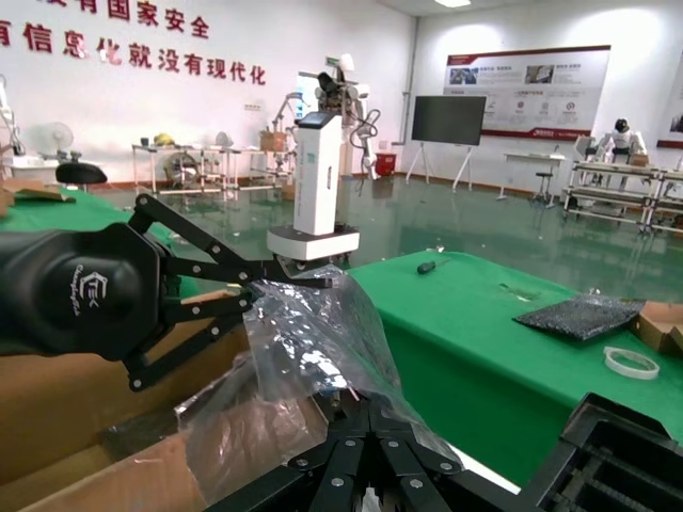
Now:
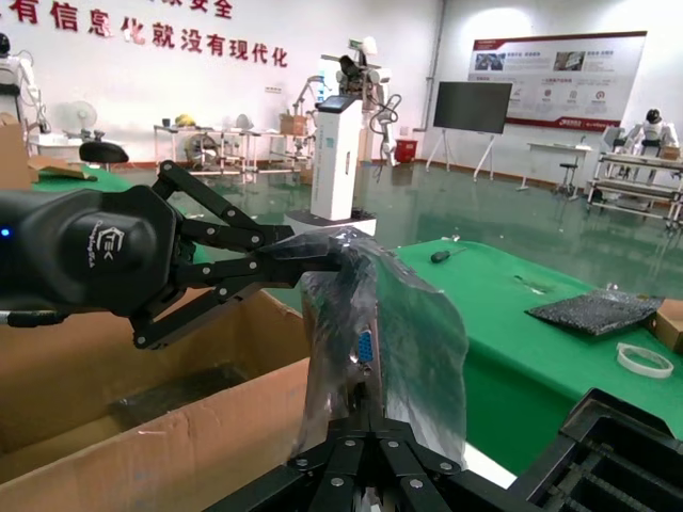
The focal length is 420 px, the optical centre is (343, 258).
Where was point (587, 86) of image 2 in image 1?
[557, 98]
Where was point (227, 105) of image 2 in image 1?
[206, 122]
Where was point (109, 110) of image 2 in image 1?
[85, 130]
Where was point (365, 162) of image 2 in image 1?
[346, 176]
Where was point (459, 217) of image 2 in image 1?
[440, 227]
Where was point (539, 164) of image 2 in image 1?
[516, 174]
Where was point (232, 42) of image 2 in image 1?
[209, 61]
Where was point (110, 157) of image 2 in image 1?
[88, 178]
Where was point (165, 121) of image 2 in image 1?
[144, 140]
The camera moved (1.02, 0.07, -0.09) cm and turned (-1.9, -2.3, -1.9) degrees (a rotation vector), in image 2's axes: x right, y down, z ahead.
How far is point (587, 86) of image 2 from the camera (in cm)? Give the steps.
Same point in image 1: (557, 98)
Lens distortion: small
Without the rotation = (557, 98) rotated by (1.9, 2.3, 1.9) degrees = (587, 86)
Disparity in x = 587 - 587 = 0 px, too small to triangulate
Depth ≈ 599.6 cm
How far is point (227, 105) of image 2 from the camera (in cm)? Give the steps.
Same point in image 1: (206, 122)
Lens distortion: small
Without the rotation = (206, 122) rotated by (1.9, 2.3, 1.9) degrees = (228, 104)
Disparity in x = 228 - 227 = 1 px, too small to triangulate
Depth ≈ 561.9 cm
